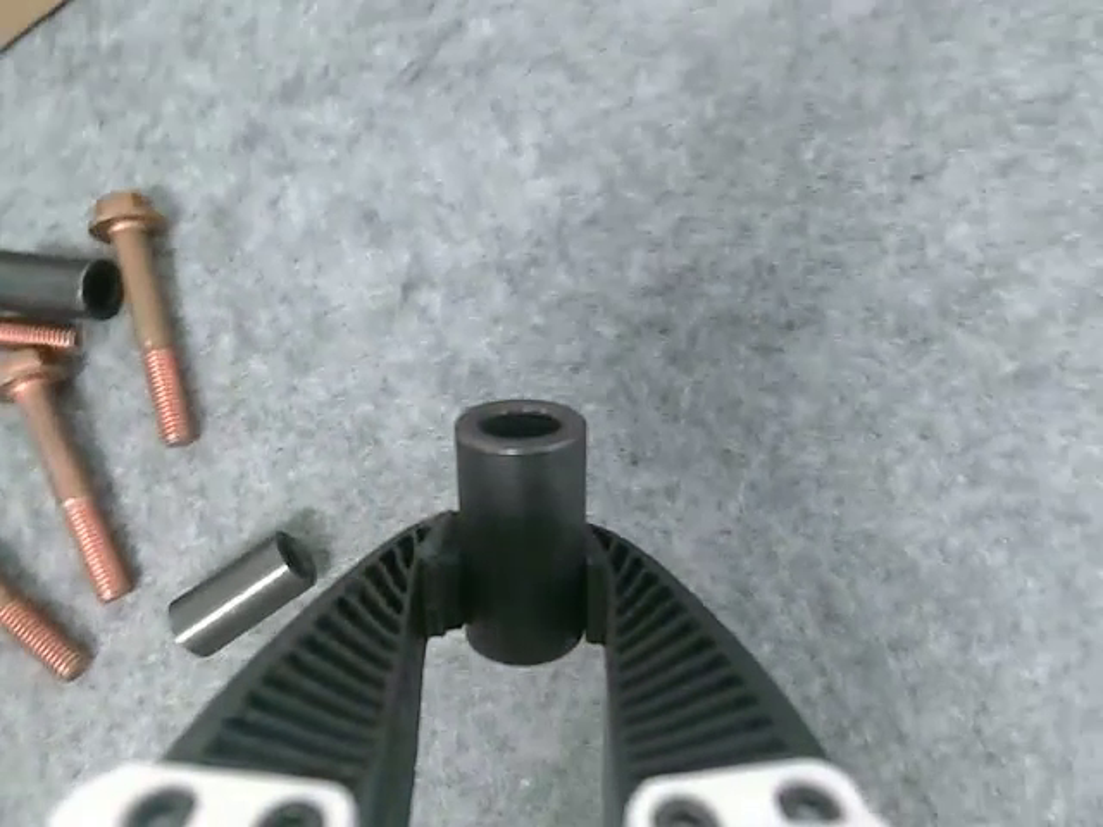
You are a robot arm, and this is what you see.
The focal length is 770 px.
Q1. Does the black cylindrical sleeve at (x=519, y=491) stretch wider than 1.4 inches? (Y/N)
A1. N

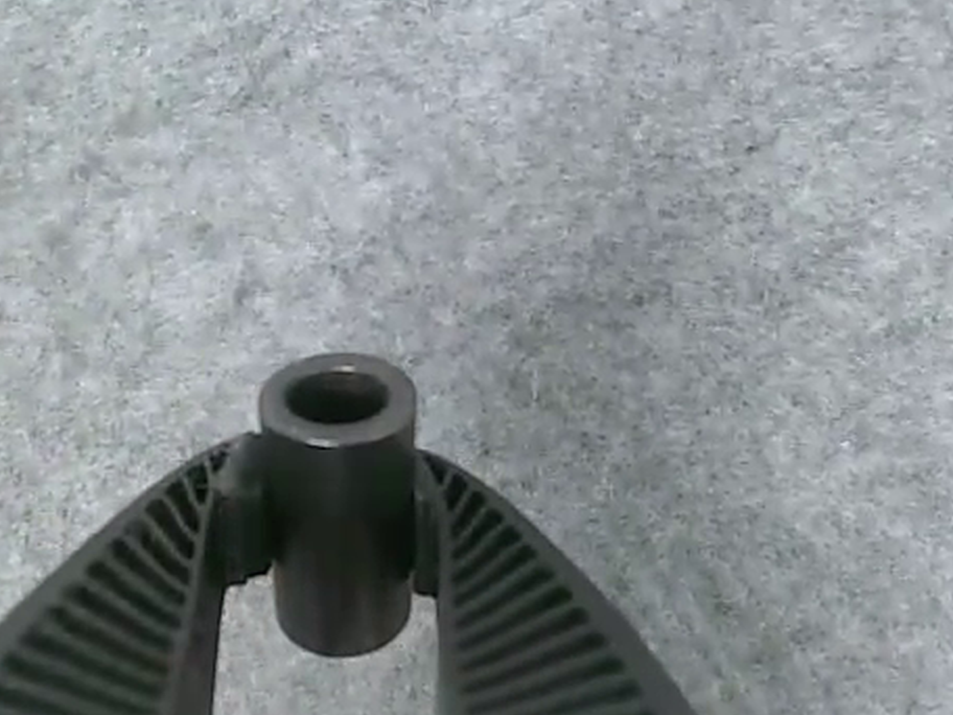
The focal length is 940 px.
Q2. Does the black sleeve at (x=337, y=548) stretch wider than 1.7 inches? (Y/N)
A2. N

